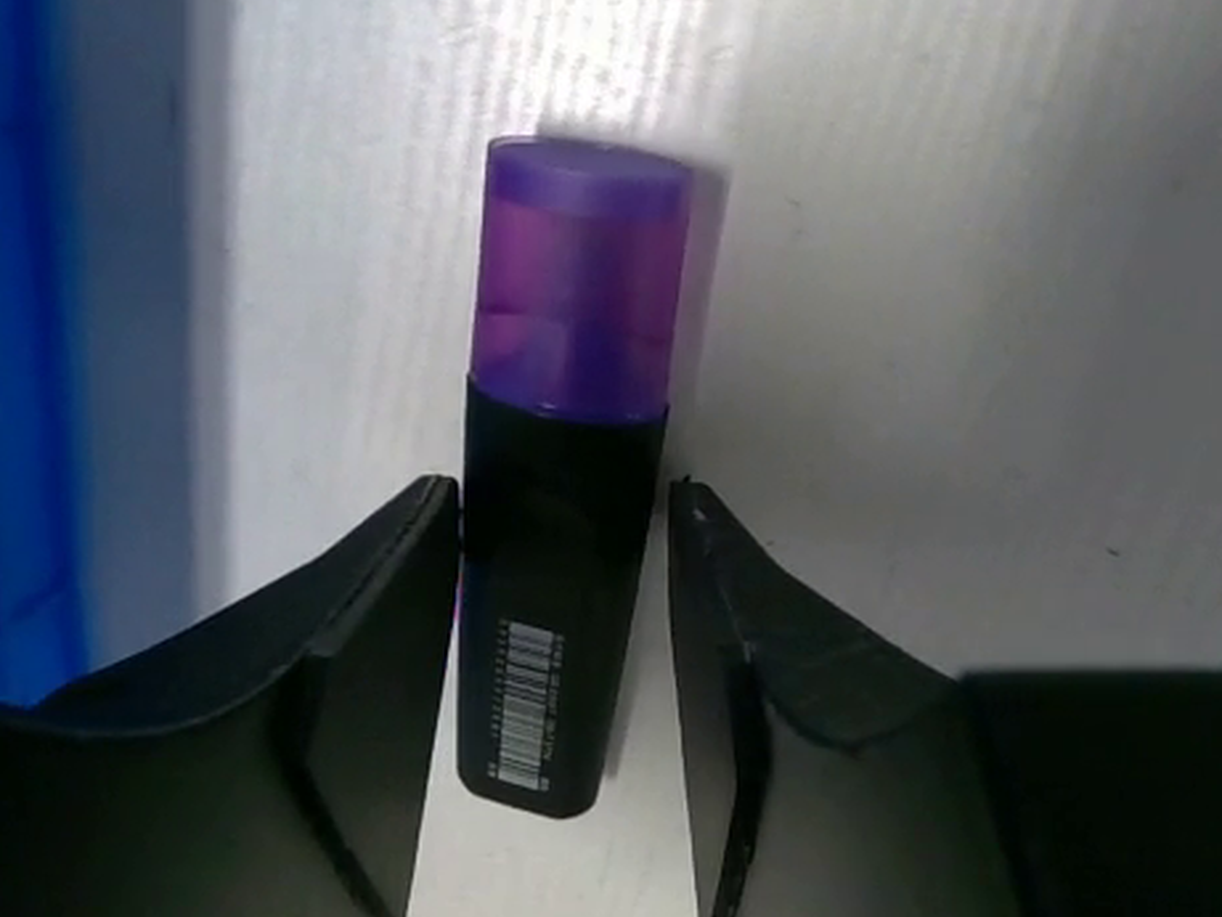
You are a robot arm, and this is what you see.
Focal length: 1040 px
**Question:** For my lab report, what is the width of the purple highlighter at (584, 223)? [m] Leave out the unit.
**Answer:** 0.026

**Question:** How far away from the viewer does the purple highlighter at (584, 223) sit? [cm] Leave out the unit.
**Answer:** 12.8

